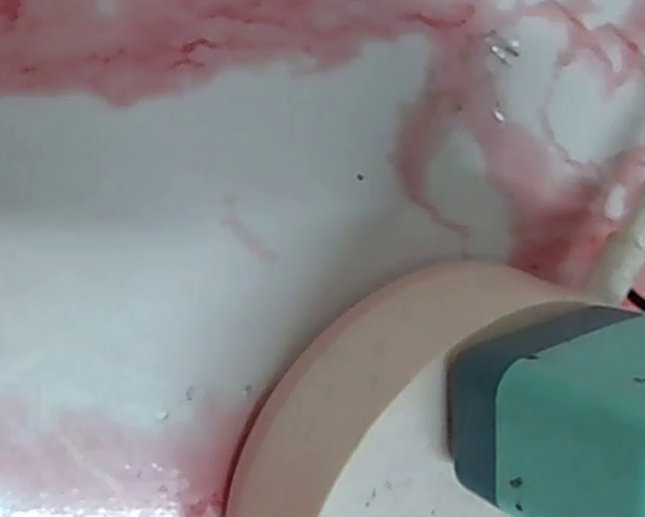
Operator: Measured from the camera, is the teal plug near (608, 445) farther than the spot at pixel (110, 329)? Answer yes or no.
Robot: No
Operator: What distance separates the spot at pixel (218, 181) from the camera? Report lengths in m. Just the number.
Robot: 0.142
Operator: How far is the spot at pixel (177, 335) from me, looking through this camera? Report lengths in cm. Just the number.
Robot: 14.5
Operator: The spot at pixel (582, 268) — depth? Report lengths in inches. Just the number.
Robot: 7.7
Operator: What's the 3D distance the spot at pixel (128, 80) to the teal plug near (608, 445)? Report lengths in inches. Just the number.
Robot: 3.6
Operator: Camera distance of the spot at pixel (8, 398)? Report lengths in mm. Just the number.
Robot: 131
